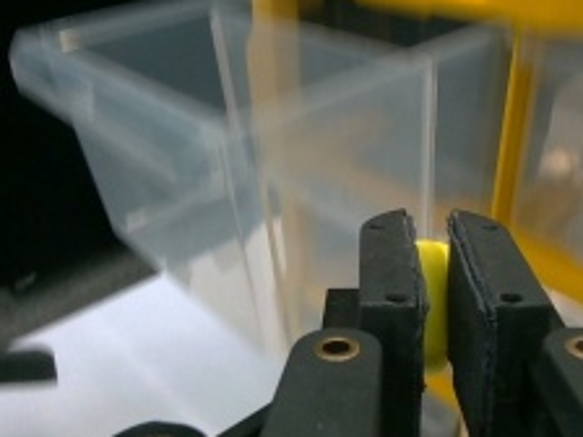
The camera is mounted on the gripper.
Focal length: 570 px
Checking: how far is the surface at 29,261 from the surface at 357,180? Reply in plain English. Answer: The distance is about 1.457 meters.
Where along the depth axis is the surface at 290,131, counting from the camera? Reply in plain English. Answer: Looks like 0.133 meters.
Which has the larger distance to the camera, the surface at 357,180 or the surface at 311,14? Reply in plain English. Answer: Farther: the surface at 311,14
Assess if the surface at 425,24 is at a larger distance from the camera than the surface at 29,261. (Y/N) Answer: N.
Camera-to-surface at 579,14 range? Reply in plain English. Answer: 0.148 meters from the camera.
